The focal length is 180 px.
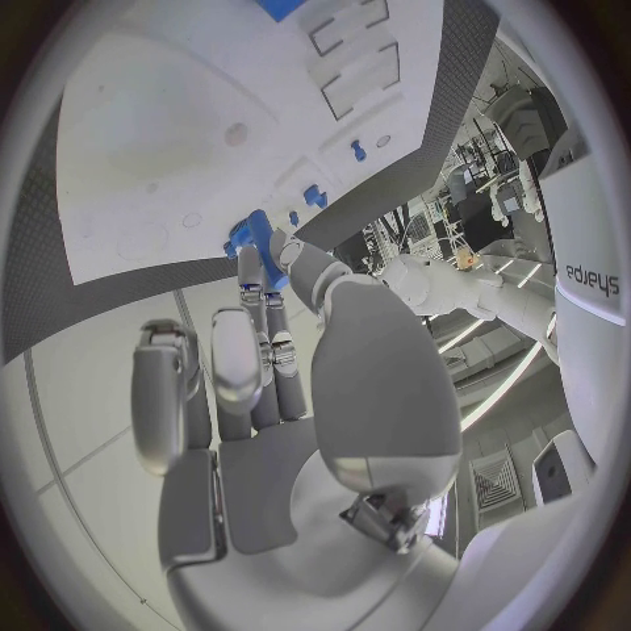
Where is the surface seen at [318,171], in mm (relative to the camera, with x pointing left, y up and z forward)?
(-13, 158, 214)

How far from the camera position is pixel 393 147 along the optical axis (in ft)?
0.705

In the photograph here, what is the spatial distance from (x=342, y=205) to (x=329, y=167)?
176mm

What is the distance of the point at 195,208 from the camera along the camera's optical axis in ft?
0.537

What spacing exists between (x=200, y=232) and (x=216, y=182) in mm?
83

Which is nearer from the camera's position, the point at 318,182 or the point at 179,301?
the point at 318,182

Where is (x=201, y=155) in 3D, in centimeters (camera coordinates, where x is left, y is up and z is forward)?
(9.1, 10.8, 11.0)

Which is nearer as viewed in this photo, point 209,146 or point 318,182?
point 209,146

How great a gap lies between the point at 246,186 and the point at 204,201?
0.051 m

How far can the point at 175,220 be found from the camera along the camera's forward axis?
15.8 centimetres

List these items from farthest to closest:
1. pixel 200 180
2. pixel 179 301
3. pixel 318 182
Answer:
pixel 179 301, pixel 318 182, pixel 200 180

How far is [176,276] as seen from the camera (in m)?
0.273

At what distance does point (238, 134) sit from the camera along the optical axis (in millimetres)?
113

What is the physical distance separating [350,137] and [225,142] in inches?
5.59

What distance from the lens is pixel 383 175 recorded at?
304 millimetres

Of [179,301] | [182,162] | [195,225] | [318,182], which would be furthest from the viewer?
[179,301]

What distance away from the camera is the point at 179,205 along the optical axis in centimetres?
14.4

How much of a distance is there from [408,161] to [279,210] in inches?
10.85

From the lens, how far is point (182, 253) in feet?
0.725

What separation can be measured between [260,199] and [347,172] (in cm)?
14.0

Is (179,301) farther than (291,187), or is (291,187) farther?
(179,301)

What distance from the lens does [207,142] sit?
0.102 m

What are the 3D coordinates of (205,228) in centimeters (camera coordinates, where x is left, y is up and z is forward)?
(14.2, 9.6, 20.8)
